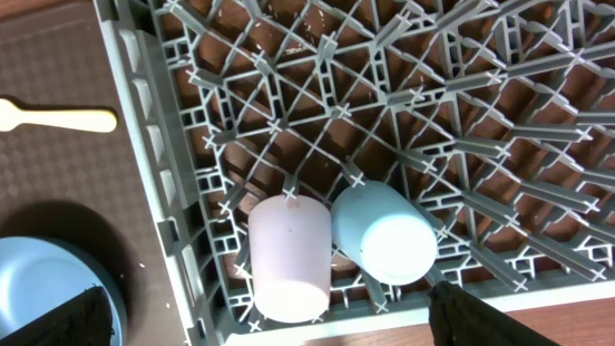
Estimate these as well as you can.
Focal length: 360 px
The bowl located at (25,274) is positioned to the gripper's left.
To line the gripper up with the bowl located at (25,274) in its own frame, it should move 0.28 meters to the left and 0.20 meters down.
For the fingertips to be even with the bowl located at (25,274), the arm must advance 0.27 meters.
